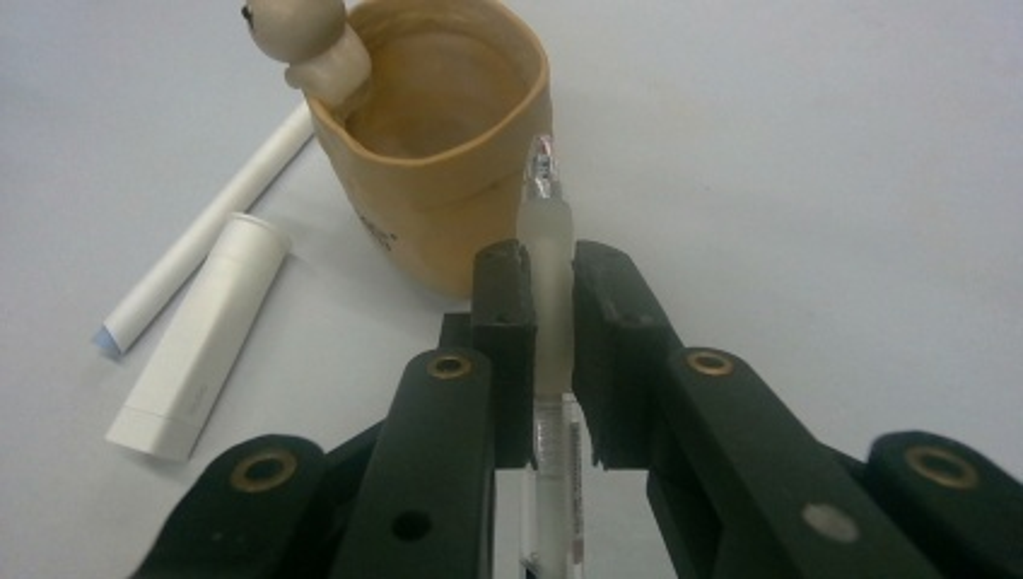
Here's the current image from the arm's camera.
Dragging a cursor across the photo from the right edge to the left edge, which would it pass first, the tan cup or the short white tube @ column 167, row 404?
the tan cup

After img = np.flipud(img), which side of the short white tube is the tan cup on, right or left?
right

